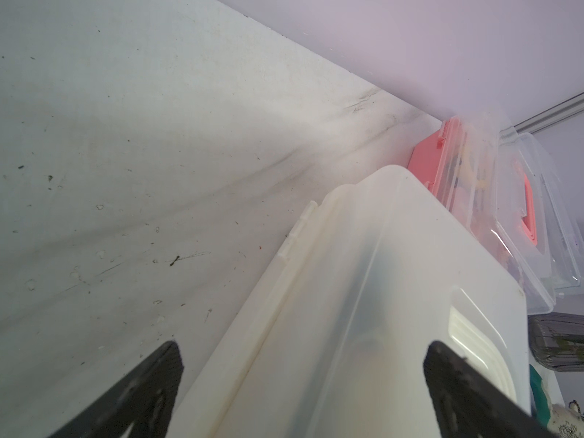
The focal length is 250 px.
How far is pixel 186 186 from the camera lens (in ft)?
0.68

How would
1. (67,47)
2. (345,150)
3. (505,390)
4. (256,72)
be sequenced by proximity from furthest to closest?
(345,150)
(256,72)
(67,47)
(505,390)

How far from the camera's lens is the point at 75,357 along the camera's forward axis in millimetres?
148

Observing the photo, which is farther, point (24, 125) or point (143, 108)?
point (143, 108)

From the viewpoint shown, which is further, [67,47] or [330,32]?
[330,32]

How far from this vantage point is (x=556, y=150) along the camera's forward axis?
55.8cm

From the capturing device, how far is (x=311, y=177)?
281mm

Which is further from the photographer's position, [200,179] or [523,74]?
[523,74]

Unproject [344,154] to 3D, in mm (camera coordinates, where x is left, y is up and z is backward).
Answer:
(-72, 81, -324)

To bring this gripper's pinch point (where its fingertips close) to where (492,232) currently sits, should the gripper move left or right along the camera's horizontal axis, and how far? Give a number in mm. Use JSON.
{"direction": "right", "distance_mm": 177}

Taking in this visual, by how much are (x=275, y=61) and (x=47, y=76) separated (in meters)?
0.21

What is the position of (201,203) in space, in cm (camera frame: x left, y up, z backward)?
(7.4, 1.2, -20.9)

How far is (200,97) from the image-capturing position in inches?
9.30

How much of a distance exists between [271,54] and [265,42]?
1.6cm

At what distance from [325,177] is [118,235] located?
205 millimetres

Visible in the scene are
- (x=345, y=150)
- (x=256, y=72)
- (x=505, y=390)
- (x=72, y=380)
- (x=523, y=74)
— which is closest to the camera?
(x=72, y=380)

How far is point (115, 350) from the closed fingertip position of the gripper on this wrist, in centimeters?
13.2

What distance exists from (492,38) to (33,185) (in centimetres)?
59.2

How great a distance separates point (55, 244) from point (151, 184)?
6.4cm

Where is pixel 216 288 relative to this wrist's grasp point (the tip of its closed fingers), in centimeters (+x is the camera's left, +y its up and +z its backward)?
(6.5, -0.1, -10.2)

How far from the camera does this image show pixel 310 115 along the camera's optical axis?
30.9 cm

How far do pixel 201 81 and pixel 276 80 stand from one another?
0.09 meters

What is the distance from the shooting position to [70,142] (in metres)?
0.17

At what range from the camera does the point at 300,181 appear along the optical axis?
0.891 feet

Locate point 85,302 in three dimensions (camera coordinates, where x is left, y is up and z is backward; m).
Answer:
(0.124, -0.047, -0.157)

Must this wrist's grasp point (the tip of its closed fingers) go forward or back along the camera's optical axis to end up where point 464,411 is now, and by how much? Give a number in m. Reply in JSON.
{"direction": "back", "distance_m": 0.024}

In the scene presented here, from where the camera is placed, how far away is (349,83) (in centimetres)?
37.6
